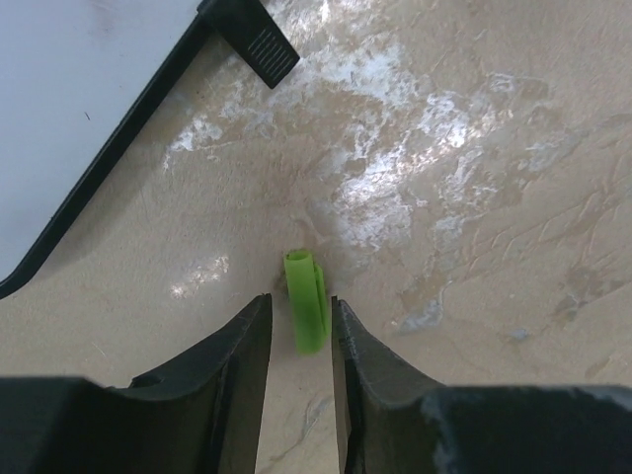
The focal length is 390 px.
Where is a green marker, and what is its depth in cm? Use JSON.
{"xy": [303, 274], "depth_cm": 14.1}
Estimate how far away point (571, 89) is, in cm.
13.8
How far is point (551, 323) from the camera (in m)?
0.174
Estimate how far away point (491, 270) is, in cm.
16.2
